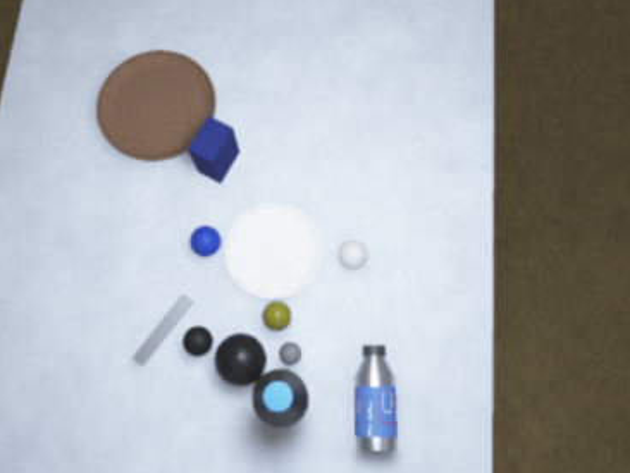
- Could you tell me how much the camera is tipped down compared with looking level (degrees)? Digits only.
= 76
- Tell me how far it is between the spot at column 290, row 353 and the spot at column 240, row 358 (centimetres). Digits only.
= 7.1
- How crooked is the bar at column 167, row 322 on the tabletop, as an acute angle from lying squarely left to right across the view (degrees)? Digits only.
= 54
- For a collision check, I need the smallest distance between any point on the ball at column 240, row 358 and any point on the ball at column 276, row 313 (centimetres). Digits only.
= 2.1
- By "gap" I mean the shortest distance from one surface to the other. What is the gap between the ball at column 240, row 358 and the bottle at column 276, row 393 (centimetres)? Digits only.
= 0.8
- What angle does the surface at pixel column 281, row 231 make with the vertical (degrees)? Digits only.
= 90
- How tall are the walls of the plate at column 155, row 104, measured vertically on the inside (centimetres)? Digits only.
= 1.3
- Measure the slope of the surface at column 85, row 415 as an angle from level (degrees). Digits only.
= 0
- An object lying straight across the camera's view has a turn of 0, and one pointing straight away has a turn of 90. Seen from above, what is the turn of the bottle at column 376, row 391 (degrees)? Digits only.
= 90
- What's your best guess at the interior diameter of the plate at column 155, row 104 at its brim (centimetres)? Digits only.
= 17.1
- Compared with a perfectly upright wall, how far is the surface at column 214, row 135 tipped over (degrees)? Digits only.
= 89
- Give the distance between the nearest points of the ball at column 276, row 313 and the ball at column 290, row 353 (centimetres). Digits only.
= 1.6
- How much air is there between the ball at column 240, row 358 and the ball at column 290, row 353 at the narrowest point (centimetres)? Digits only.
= 1.8
